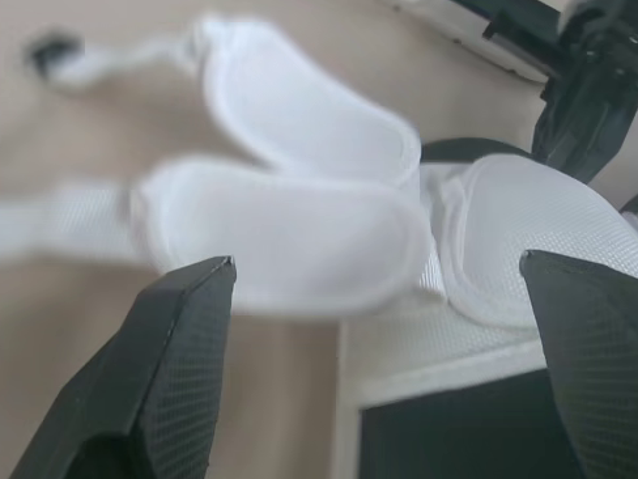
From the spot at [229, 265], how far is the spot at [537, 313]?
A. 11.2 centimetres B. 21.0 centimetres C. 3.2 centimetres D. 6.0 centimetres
D
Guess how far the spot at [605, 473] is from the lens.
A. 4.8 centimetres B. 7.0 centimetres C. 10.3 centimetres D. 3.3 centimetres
B
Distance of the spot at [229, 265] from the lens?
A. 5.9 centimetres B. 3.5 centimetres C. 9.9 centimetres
C
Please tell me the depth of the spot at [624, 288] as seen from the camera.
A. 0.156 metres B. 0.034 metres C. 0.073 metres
C
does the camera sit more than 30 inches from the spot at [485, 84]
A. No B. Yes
A
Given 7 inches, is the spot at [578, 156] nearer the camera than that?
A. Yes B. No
B
